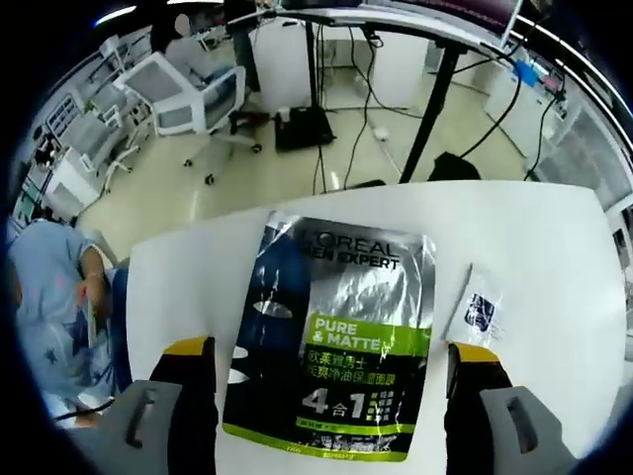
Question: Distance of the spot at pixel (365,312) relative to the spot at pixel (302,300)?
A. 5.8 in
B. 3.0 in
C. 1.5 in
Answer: C. 1.5 in

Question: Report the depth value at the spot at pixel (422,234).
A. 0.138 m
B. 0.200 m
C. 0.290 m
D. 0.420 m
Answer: A. 0.138 m

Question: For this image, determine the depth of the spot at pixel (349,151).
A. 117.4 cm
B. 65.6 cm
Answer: A. 117.4 cm

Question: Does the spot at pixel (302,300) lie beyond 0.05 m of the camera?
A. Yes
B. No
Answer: A. Yes

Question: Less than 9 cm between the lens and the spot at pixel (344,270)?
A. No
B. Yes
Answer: A. No

